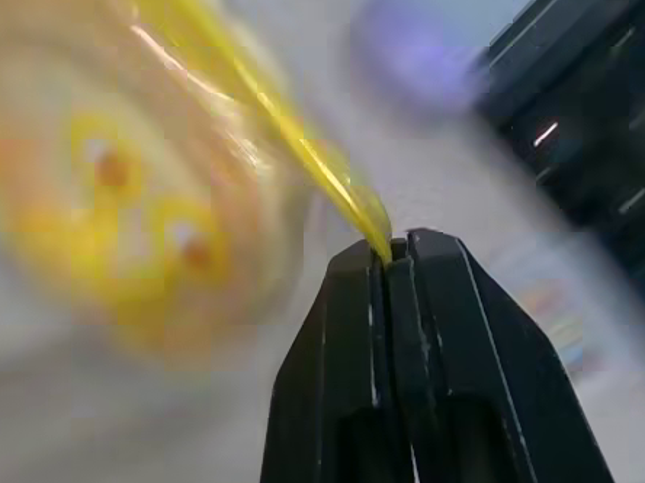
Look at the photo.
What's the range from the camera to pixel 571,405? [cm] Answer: ~6.2 centimetres
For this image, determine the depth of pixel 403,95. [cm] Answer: ~46.2 centimetres
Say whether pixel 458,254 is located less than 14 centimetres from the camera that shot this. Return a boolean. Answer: True
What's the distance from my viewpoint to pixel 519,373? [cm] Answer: ~6.4 centimetres
